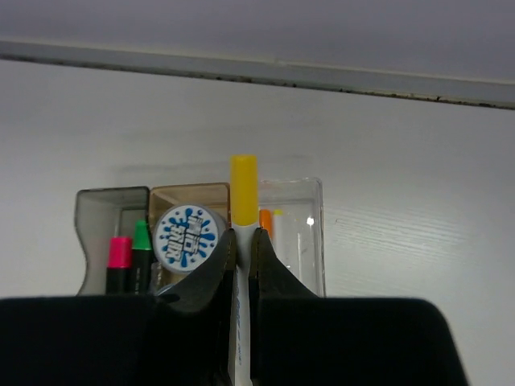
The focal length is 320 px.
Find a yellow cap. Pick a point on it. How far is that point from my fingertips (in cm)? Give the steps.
Where the fingertips would meet: pixel (247, 236), depth ≈ 14.9 cm
Yellow cap: pixel (244, 165), depth ≈ 13.3 cm
Ahead = object depth - fingertip depth = 13.3 - 14.9 = -1.6 cm
Right of the fingertips ≈ -0.1 cm
Down from the fingertips ≈ -3.2 cm
Total distance = √(ahead² + right² + down²) = √((-1.6)² + (-0.1)² + (-3.2)²) = 3.6 cm
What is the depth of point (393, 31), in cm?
31.0
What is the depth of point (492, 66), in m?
0.325
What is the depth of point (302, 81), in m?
0.376
